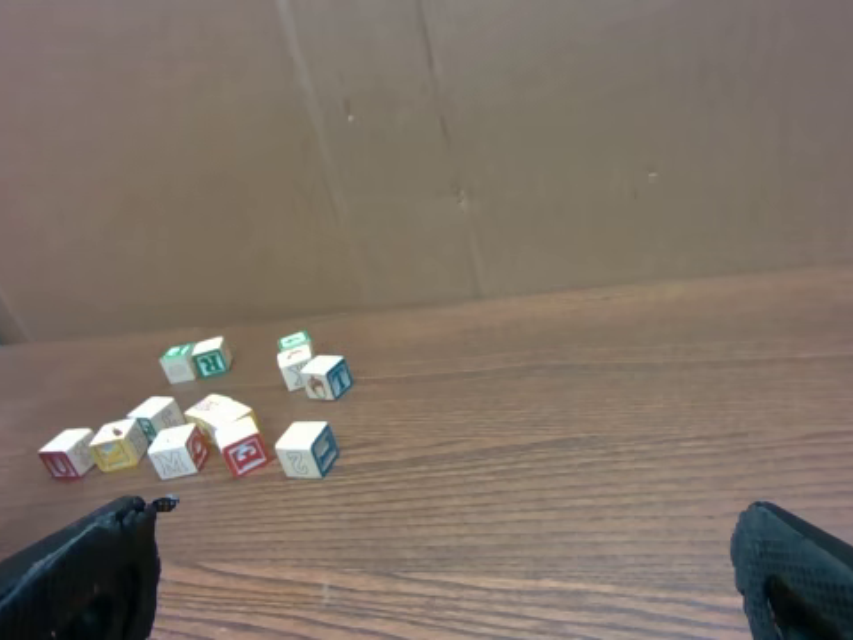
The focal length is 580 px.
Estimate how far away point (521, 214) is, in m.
0.60
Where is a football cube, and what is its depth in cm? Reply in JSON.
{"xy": [66, 459], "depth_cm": 47.9}
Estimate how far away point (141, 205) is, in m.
0.73
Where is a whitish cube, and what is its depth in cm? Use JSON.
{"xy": [308, 452], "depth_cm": 41.0}
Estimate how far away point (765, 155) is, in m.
0.53
